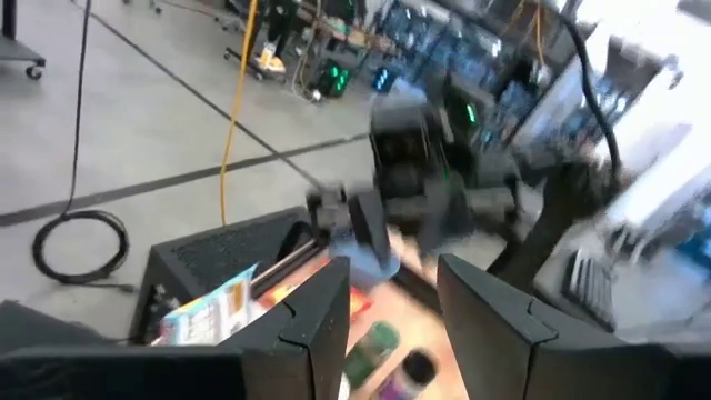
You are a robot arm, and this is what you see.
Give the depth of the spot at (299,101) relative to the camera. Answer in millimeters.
4070 mm
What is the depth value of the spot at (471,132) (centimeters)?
35.2 cm
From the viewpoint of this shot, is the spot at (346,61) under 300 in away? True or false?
True
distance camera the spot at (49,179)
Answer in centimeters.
157.6 cm
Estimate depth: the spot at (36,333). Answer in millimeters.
686 mm
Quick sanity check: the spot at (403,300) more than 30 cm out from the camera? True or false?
True
